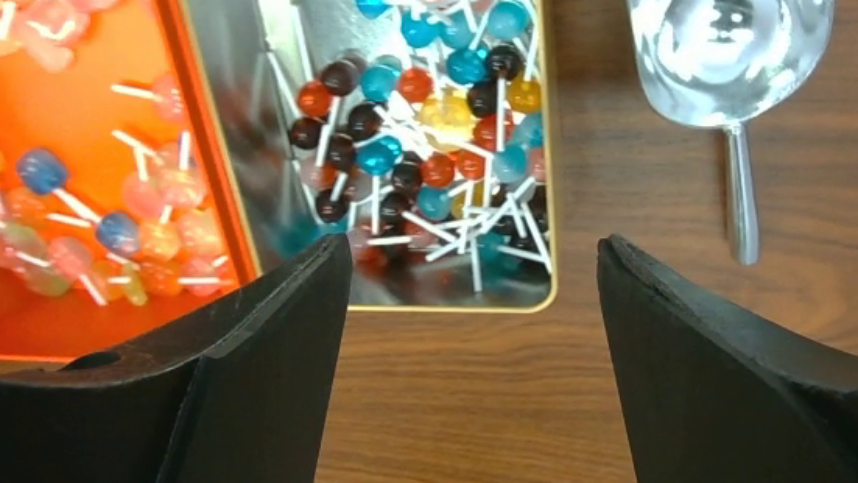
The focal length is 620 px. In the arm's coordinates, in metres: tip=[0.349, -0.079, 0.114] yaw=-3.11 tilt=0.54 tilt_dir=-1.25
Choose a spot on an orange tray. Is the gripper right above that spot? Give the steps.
Orange tray: pixel (67, 112)
Spot straight below the gripper: (513, 138)
Error right in the image ≈ -0.208 m
Error up in the image ≈ -0.002 m
Image right, in the arm's axes = (cos(yaw), sin(yaw)) = (cos(-3.11), sin(-3.11)) = (-1.000, -0.032)
Image up, in the arm's axes = (-sin(yaw), cos(yaw)) = (0.032, -1.000)
Move = error right · image right + error up · image up = -0.208 · (-1.000, -0.032) + (-0.002) · (0.032, -1.000) = (0.208, 0.009) m
Goal = tip + move = (0.349, -0.079) + (0.208, 0.009) = (0.557, -0.070) m
Length of the move = √(0.208² + 0.009²) = 0.208 m
Lined up (within 0.02 m)? 0.208 ≥ 0.02, so no
